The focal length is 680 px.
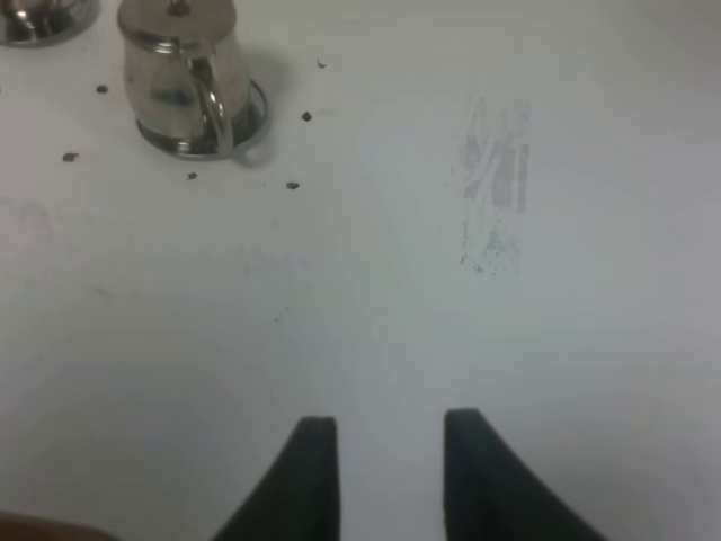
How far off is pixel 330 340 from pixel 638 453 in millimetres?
179

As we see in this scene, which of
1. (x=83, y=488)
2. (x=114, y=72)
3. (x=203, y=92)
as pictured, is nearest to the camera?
(x=83, y=488)

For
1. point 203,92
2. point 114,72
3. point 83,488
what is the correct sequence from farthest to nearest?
point 114,72 > point 203,92 > point 83,488

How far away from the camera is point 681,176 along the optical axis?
1.591ft

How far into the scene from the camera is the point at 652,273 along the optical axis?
43.7 centimetres

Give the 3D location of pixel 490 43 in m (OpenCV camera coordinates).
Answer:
(0.105, -0.188, 0.567)

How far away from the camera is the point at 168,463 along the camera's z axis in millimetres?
362

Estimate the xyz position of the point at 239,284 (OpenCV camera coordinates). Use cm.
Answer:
(-7.7, 0.8, 42.7)

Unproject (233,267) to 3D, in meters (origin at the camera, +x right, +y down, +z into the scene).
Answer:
(-0.082, -0.003, 0.434)

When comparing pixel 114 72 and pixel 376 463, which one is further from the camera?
pixel 114 72

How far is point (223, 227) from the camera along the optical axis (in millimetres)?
453

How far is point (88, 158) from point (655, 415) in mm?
401

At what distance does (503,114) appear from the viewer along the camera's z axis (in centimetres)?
51.8

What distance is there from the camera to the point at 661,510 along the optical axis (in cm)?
35.3

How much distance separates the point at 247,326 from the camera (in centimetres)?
41.0

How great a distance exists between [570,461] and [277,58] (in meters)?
0.374

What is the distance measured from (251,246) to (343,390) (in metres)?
0.118

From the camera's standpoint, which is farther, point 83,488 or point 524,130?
point 524,130

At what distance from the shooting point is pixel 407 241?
44.8 centimetres

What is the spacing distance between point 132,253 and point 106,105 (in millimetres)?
143

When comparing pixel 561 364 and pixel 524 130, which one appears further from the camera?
pixel 524 130

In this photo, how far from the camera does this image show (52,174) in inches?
18.72

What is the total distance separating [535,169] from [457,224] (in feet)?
0.254
